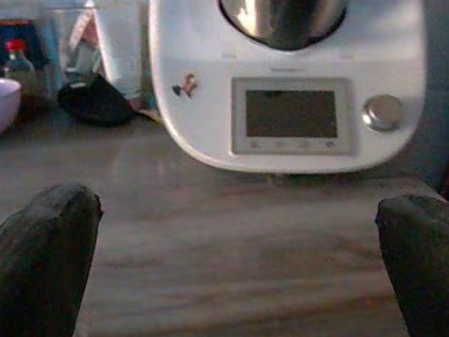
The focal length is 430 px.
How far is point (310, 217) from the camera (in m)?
0.362
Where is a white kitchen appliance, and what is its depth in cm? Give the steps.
Position in the image: (277, 79)
Edge pixels: (151, 51), (425, 51)
Size in pixels = 425 - 151 = 274 px
Real size ≈ 27.8 cm
Depth = focal length · real size / size in pixels = 430 · 27.8 / 274 = 43.6 cm
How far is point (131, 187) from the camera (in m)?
0.414
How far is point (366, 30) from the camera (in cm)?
43.9
